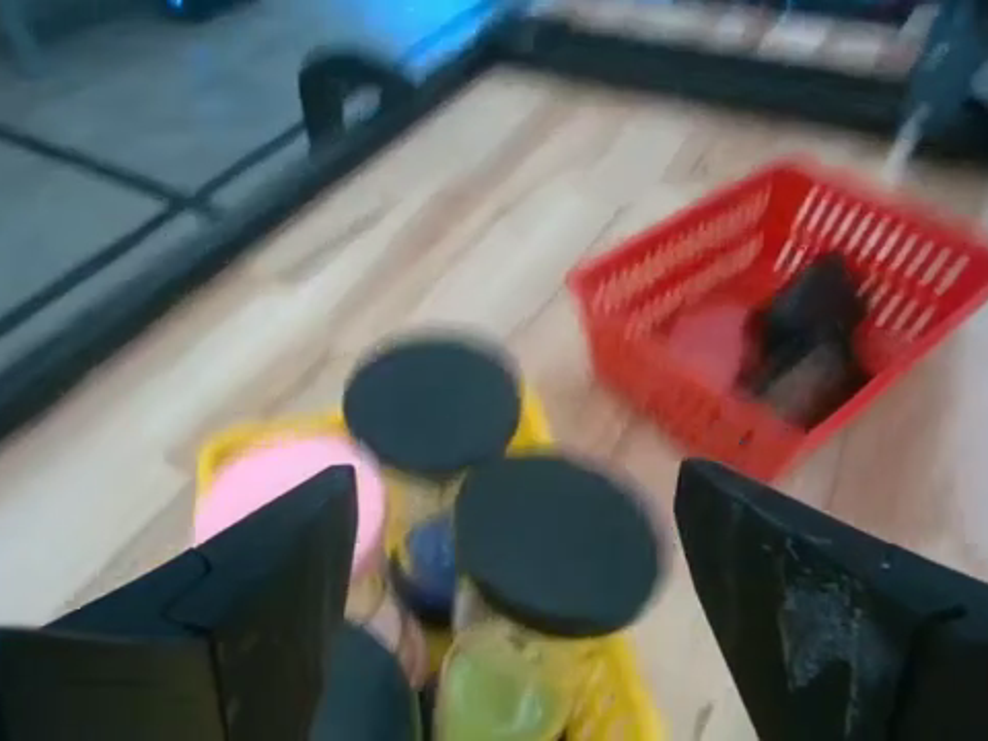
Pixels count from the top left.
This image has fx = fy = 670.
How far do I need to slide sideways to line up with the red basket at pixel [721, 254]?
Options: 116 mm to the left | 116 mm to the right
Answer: 116 mm to the right
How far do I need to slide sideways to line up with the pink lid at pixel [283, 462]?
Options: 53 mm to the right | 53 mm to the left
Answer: 53 mm to the left
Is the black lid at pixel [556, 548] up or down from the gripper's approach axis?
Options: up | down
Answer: down
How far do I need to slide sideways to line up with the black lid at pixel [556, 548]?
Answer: 9 mm to the right
